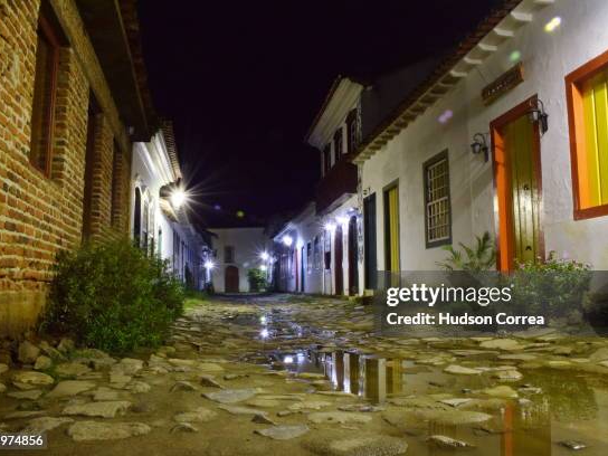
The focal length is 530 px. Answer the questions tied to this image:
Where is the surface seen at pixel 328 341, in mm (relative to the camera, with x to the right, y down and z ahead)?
(276, 1300, 6079)

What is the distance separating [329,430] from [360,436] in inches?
7.0

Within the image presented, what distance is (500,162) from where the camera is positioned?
26.1ft

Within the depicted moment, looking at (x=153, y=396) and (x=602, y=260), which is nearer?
(x=153, y=396)

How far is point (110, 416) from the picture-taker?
8.78 feet

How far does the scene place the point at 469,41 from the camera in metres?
7.93

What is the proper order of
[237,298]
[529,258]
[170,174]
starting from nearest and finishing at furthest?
[529,258]
[170,174]
[237,298]

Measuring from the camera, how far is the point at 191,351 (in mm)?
5232

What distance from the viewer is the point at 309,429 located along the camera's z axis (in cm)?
248

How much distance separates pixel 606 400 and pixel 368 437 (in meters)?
1.52

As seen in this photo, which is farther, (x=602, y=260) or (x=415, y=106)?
(x=415, y=106)

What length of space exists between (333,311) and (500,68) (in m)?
5.70

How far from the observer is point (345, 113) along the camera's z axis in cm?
1619

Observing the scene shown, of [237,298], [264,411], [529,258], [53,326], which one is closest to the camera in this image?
[264,411]

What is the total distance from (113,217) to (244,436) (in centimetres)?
786

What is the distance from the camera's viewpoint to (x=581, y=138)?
6.14m

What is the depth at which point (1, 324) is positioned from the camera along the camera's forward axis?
3835 mm

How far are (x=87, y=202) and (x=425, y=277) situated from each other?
6.10m

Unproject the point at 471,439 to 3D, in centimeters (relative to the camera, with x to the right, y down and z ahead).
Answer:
(73, 92, 229)

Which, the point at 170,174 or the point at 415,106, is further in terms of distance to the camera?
the point at 170,174

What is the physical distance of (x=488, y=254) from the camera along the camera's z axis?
809 centimetres

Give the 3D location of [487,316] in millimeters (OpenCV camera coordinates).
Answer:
(2301, 1112, 6607)

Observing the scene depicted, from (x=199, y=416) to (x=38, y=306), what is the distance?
2.59 metres
